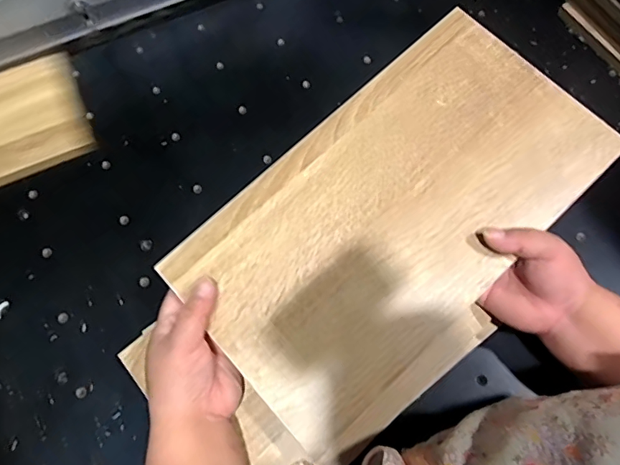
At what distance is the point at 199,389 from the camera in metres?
0.36

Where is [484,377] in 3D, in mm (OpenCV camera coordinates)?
(158, 131, 435)

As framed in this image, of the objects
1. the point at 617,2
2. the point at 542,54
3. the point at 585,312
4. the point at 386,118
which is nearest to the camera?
the point at 585,312

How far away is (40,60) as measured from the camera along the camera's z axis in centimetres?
59.2

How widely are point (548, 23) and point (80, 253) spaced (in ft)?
2.03

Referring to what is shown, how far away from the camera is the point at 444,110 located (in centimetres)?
42.0

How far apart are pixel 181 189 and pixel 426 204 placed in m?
0.27

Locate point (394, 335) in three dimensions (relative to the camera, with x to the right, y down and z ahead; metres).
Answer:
(0.066, 0.080, 0.376)

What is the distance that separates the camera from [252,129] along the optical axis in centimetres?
55.3

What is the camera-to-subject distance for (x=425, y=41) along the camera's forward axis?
17.12 inches

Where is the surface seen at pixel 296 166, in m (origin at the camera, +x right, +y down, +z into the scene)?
(-0.011, -0.057, 0.417)

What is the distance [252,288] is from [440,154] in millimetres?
196

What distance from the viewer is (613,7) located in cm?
52.0

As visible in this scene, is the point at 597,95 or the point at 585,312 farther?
the point at 597,95

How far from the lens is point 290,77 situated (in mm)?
578

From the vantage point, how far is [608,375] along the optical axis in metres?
0.37

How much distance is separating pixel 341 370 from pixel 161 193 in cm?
28.9

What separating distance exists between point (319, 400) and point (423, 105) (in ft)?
0.86

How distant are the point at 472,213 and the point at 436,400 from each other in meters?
0.17

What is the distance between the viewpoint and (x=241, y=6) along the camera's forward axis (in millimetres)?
628

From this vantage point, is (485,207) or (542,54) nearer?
(485,207)

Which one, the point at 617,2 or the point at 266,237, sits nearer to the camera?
the point at 266,237

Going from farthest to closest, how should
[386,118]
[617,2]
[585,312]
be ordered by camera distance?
[617,2] > [386,118] > [585,312]
